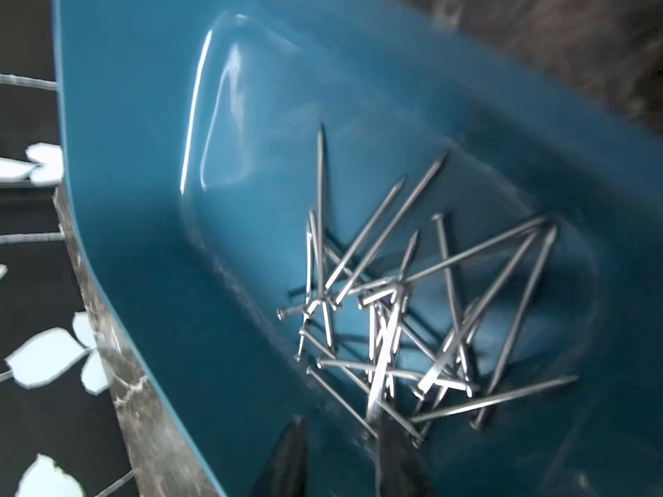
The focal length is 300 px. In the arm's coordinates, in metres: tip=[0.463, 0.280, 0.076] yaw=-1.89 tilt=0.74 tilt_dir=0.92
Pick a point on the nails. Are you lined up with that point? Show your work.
Nails: pixel (400, 308)
Where the gripper would land if lowered vertically: (414, 362)
Gap right in the image ~ -0.008 m
Gap up in the image ~ 0.022 m
Image right, in the arm's axes = (cos(yaw), sin(yaw)) = (cos(-1.89), sin(-1.89)) = (-0.314, -0.949)
Image up, in the arm's axes = (-sin(yaw), cos(yaw)) = (0.949, -0.314)
Move = gap right * image right + gap up * image up = -0.008 * (-0.314, -0.949) + 0.022 * (0.949, -0.314) = (0.023, 0.001) m
Goal = tip + move = (0.463, 0.280) + (0.023, 0.001) = (0.486, 0.281) m
Distance to move = sqrt(0.023**2 + 0.001**2) = 0.023 m
Lined up (within 0.02 m)? 0.023 >= 0.02, so no
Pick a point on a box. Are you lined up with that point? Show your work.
Box: pixel (135, 179)
Where the gripper would land if lowered vertically: (414, 362)
Gap right in the image ~ -0.168 m
Gap up in the image ~ 0.071 m
Image right, in the arm's axes = (cos(yaw), sin(yaw)) = (cos(-1.89), sin(-1.89)) = (-0.314, -0.949)
Image up, in the arm's axes = (-sin(yaw), cos(yaw)) = (0.949, -0.314)
Move = gap right * image right + gap up * image up = -0.168 * (-0.314, -0.949) + 0.071 * (0.949, -0.314) = (0.120, 0.137) m
Goal = tip + move = (0.463, 0.280) + (0.120, 0.137) = (0.583, 0.417) m
Distance to move = sqrt(0.120**2 + 0.137**2) = 0.182 m
Lined up (within 0.02 m)? 0.182 >= 0.02, so no
